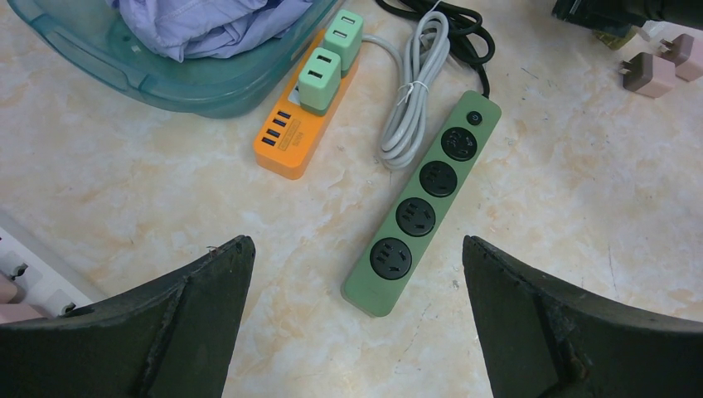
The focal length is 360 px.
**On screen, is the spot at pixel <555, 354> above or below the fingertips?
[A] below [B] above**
A

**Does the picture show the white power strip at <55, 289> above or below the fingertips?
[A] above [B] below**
B

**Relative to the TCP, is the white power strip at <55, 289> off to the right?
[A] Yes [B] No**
B

